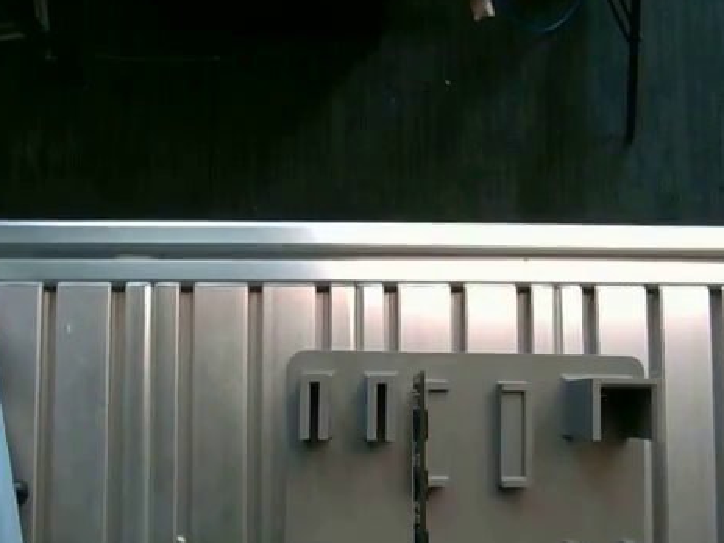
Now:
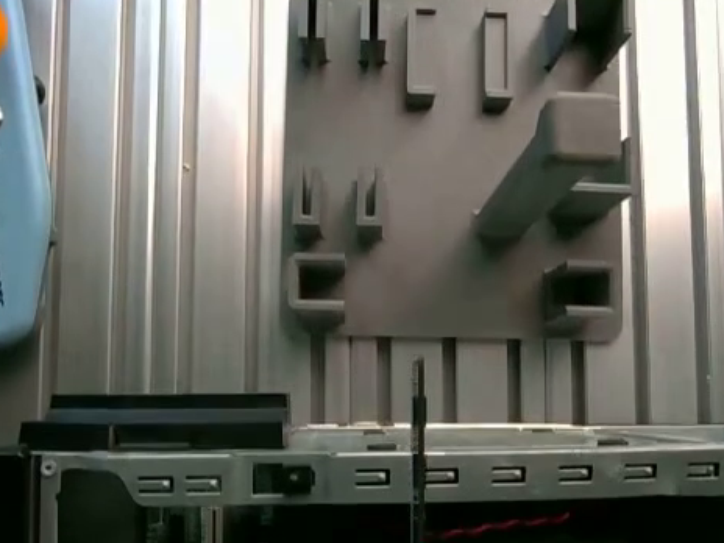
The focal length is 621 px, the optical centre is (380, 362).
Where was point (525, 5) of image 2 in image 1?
[544, 366]
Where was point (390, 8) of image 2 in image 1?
[397, 375]
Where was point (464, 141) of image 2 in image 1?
[477, 525]
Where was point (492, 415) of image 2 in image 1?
out of view
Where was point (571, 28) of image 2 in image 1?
[596, 439]
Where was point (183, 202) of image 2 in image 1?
out of view
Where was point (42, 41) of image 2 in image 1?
[25, 415]
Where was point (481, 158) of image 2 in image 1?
out of view
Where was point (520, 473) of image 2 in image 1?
out of view
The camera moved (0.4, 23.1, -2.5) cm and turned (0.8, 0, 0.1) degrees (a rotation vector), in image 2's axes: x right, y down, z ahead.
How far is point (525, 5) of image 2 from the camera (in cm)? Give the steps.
Same point in image 1: (544, 366)
Lens distortion: small
Without the rotation = (544, 366) rotated by (-0.8, 0, -0.1) degrees = (544, 374)
Shift in y = 374 − 5 = 369 px
Pixels from centre = 374 − 362 = 12 px
Depth = (focal length × move down − pixels from centre × move ahead) / shift = (621 × 23.1 − 12 × (-2.5)) / 369 = (14345.1 − (-30)) / 369 = 14375.1 / 369 = 39.0 cm
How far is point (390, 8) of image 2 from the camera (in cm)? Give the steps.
Same point in image 1: (397, 375)
Lens distortion: small
Without the rotation = (397, 375) rotated by (-0.8, 0, -0.1) degrees = (397, 384)
Shift in y = 384 − 8 = 376 px
Pixels from centre = 384 − 362 = 22 px
Depth = (focal length × move down − pixels from centre × move ahead) / shift = (621 × 23.1 − 22 × (-2.5)) / 376 = (14345.1 − (-55)) / 376 = 14400.1 / 376 = 38.3 cm
